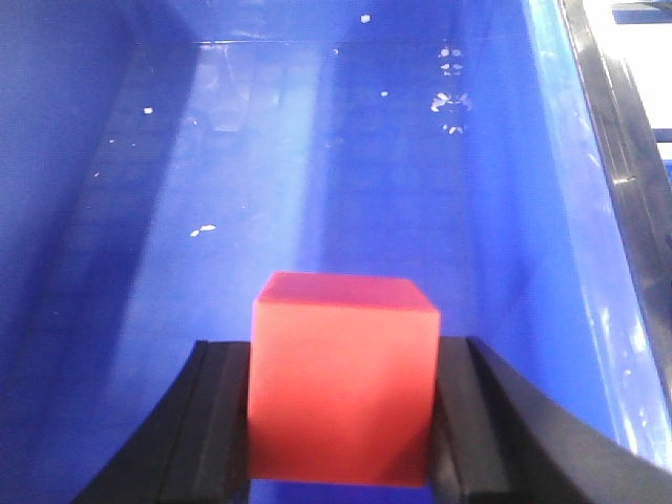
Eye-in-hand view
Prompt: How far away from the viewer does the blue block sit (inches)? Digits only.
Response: blue block not found

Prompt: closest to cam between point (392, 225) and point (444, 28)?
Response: point (392, 225)

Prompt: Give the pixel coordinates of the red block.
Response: (343, 383)

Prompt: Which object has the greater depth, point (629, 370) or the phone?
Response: no phone visible

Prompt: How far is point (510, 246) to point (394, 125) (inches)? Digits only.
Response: 7.7

